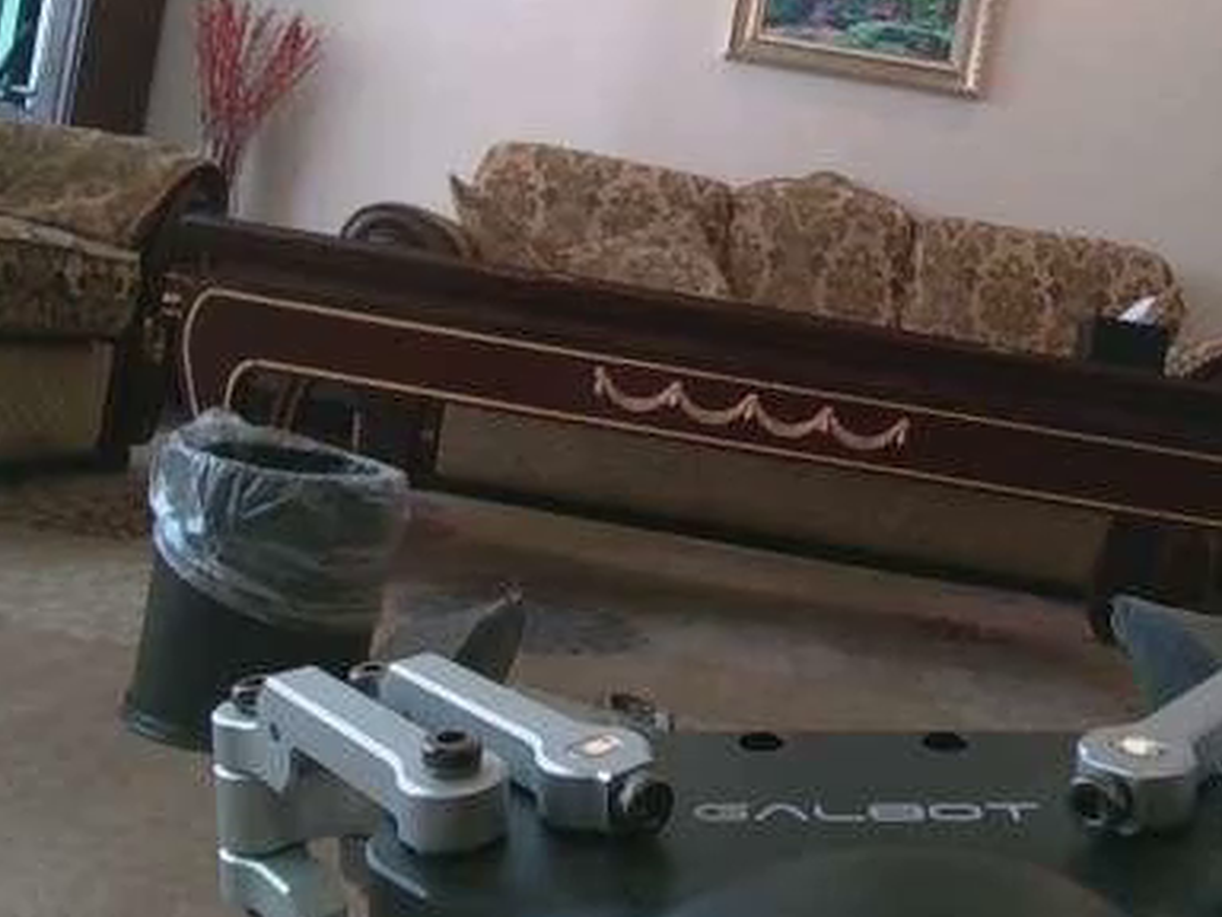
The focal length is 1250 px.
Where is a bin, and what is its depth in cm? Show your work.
Location: (252, 574)
Edge pixels: (151, 573), (382, 598)
Size in the image = sqrt((382 - 151)^2 + (598 - 573)^2) = 232 px
Actual size: about 21.1 cm
Distance = focal length * actual size / size in the image = 1250 * 21.1 / 232 = 113.7 cm
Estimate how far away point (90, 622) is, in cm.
146.1
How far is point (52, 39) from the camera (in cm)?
354.9
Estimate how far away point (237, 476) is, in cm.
113.3
